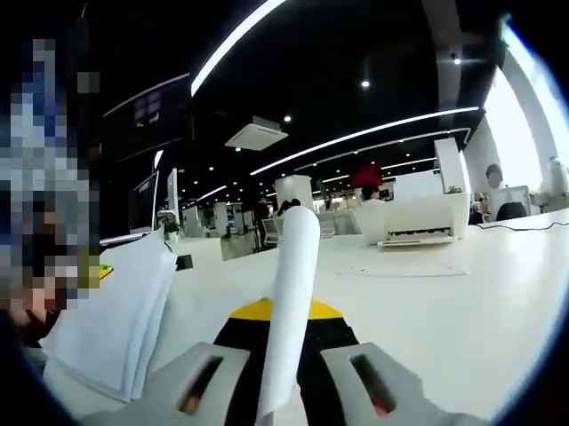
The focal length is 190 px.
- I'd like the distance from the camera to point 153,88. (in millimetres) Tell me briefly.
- Depth: 563 mm.
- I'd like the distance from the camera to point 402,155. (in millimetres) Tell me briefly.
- Depth: 4800 mm.
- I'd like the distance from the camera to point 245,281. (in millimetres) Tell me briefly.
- Depth: 417 mm.
